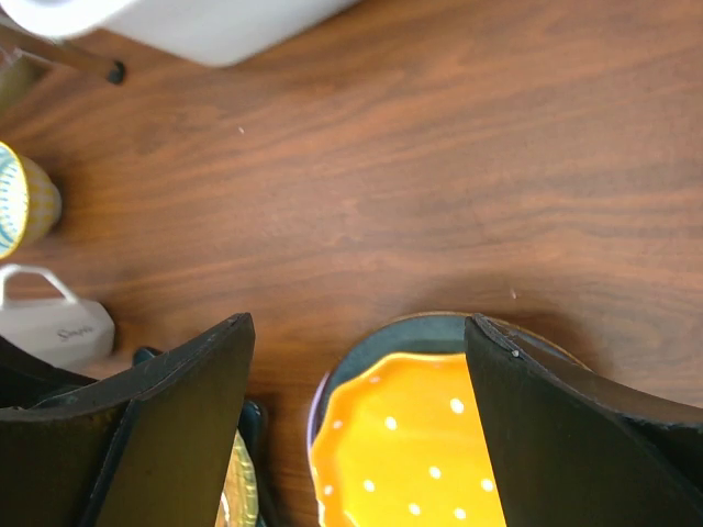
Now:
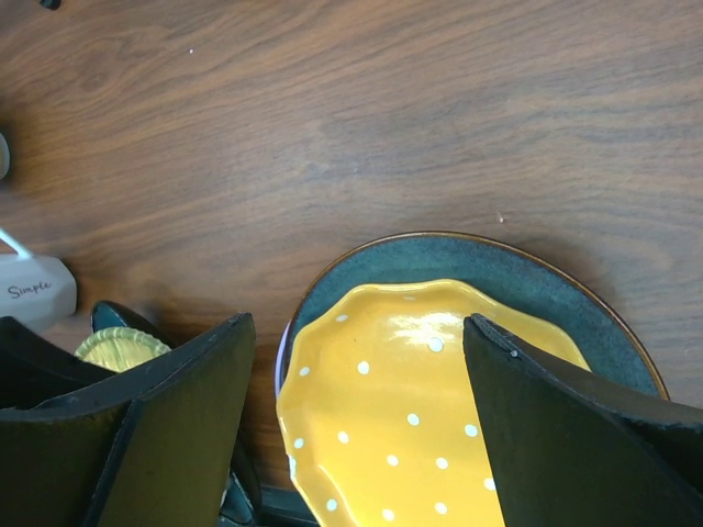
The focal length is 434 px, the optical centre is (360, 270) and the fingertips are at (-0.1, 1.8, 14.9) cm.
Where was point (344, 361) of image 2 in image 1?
[374, 417]
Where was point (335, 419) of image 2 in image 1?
[362, 469]
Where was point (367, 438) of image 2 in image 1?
[391, 488]
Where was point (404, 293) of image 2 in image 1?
[432, 362]
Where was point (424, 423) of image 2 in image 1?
[445, 476]
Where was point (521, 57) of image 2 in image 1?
[533, 162]
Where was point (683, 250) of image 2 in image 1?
[671, 332]
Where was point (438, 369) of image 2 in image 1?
[459, 428]
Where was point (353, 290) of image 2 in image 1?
[386, 356]
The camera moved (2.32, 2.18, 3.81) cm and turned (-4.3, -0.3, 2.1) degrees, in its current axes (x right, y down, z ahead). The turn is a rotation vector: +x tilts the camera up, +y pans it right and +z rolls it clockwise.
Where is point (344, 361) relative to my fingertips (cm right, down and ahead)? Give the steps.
Match in image 1: (374, 417)
Lens distortion: small
Corrected for the turn = (374, 417) rotated by (4.3, 0.3, -2.1) degrees = (381, 381)
Parallax in x = 381 - 344 = 37 px
Pixels from centre = 381 - 360 = 21 px
Depth = (focal length × move right - pixels from centre × move ahead) / parallax = (434 × 2.32 - 21 × 3.81) / 37 = (1006.88 - 80.01) / 37 = 926.87 / 37 = 25.1 cm
Right of the camera = (x - centre x) × depth / focal length = (344 - 360) × 25.1 / 434 = -0.9 cm
Down from the camera = (y - centre y) × depth / focal length = (361 - 270) × 25.1 / 434 = 5.3 cm
Offset = (right, down, depth) - fingertips = (-0.9, 5.3, 25.1) - (-0.1, 1.8, 14.9) = (-0.8, 3.5, 10.2) cm
Between the fingers? no
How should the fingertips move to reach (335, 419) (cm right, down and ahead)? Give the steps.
Match in image 1: (362, 469)
Lens distortion: small
Corrected for the turn = (362, 469) rotated by (4.3, 0.3, -2.1) degrees = (371, 431)
Parallax in x = 371 - 335 = 36 px
Pixels from centre = 371 - 360 = 11 px
Depth = (focal length × move right - pixels from centre × move ahead) / parallax = (434 × 2.32 - 11 × 3.81) / 36 = (1006.88 - 41.91) / 36 = 964.97 / 36 = 26.8 cm
Right of the camera = (x - centre x) × depth / focal length = (335 - 360) × 26.8 / 434 = -1.5 cm
Down from the camera = (y - centre y) × depth / focal length = (419 - 270) × 26.8 / 434 = 9.2 cm
Offset = (right, down, depth) - fingertips = (-1.5, 9.2, 26.8) - (-0.1, 1.8, 14.9) = (-1.4, 7.4, 11.9) cm
Between the fingers? no
